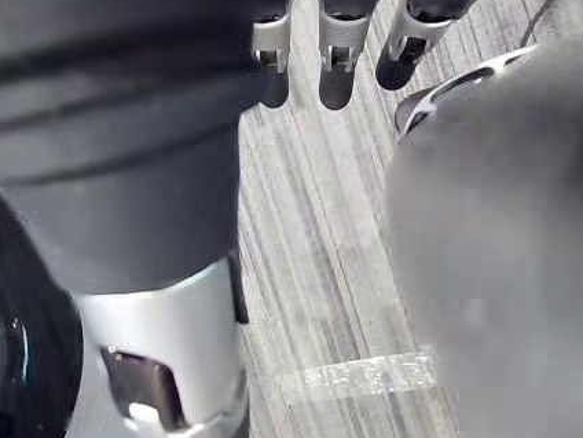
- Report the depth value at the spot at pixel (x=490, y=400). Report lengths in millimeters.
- 100 mm or so.
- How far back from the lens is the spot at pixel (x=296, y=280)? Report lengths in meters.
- Estimated at 0.660 m.
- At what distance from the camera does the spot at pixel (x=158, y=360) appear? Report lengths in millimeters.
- 61 mm from the camera.
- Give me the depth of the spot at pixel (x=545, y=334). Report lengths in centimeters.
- Around 6.4 cm.
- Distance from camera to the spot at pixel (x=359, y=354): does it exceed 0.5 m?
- Yes.
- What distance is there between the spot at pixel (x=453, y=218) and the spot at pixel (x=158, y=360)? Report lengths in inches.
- Somewhere around 2.5 in.
